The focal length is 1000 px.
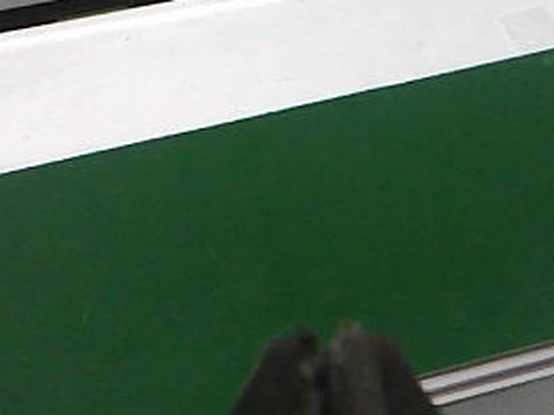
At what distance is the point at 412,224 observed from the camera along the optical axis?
400 mm

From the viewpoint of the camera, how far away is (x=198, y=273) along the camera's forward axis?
396 mm

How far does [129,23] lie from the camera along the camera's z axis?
60.7 cm

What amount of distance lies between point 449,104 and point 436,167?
3.8 centimetres

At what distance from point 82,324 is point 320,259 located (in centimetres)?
9.4

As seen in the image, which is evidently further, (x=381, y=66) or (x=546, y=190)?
(x=381, y=66)

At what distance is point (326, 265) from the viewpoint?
15.41 inches

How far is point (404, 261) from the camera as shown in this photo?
0.389 m

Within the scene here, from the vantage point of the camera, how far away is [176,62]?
58.1 centimetres

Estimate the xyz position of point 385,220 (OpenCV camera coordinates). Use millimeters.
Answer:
(44, 5, 403)

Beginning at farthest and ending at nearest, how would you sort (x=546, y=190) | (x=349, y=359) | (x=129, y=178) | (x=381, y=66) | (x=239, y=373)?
1. (x=381, y=66)
2. (x=129, y=178)
3. (x=546, y=190)
4. (x=239, y=373)
5. (x=349, y=359)

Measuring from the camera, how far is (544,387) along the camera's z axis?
0.427 meters

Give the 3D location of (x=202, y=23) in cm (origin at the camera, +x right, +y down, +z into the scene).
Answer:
(-4.5, -11.1, 60.1)

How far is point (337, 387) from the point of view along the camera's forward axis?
4.28 inches

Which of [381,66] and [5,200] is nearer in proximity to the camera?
[5,200]

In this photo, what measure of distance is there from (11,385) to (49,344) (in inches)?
0.78

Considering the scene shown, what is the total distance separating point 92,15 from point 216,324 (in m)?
0.301

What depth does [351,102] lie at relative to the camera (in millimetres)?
448

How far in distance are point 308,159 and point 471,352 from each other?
4.55 inches

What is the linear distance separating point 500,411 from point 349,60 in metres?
0.232

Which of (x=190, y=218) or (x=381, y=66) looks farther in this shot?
(x=381, y=66)

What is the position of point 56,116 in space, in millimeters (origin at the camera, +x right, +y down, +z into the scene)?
(-122, -51, 561)

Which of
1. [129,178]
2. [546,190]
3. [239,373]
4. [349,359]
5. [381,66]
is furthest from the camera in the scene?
[381,66]
